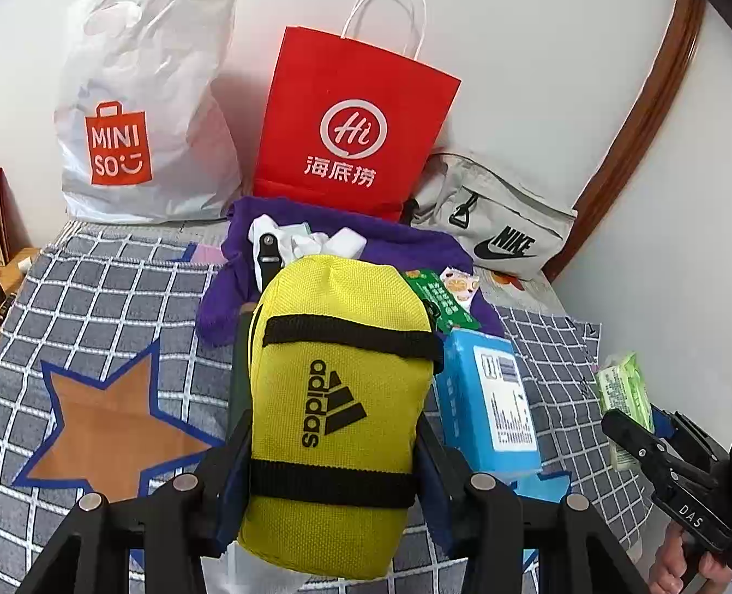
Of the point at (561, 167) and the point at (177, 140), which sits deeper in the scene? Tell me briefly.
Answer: Looks like the point at (561, 167).
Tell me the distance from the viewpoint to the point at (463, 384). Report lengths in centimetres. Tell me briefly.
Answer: I'd estimate 31.0 centimeters.
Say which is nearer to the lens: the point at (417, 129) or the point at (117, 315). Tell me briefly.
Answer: Pretty sure it's the point at (117, 315).
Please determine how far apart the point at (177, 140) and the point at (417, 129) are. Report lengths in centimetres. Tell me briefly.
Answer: Roughly 29.5 centimeters.
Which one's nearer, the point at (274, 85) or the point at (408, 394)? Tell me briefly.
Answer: That's the point at (408, 394).
